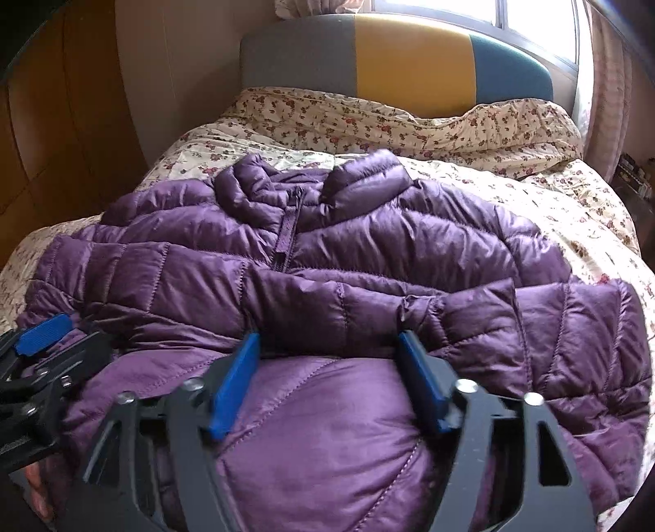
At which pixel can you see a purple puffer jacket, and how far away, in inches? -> <368, 254>, 6 inches
